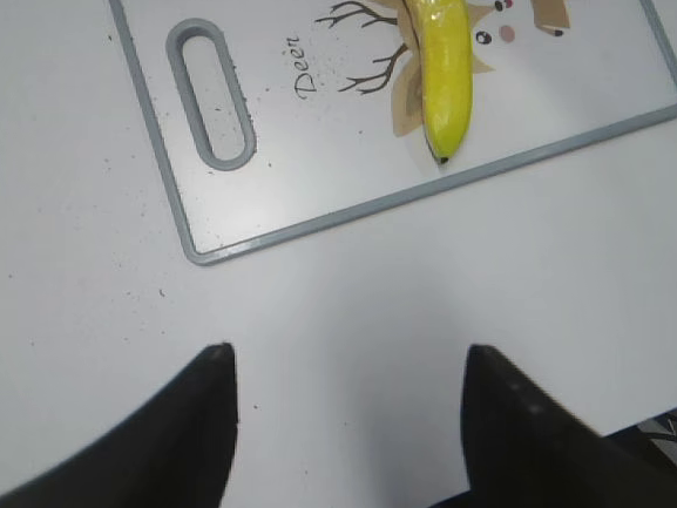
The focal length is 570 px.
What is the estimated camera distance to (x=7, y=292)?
38.3cm

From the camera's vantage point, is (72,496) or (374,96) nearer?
(72,496)

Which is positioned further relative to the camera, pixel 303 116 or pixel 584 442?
pixel 303 116

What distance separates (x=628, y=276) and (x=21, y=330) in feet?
1.31

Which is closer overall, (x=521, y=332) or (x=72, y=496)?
(x=72, y=496)

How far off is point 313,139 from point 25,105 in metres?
0.20

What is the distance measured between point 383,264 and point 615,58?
208mm

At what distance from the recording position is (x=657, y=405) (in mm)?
376

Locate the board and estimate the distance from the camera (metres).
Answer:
[173, 192], 0.381 metres

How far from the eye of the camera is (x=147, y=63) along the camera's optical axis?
0.39 meters

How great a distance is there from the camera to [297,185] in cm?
38.3

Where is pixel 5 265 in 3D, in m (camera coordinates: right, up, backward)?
(-0.220, -0.008, -0.384)

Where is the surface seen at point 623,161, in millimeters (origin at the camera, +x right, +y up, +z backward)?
(191, 62, -387)

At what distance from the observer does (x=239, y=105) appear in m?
0.39

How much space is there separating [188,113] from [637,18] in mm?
310

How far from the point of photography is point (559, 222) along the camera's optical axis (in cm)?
38.4

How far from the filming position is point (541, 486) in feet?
0.26

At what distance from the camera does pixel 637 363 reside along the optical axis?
378mm
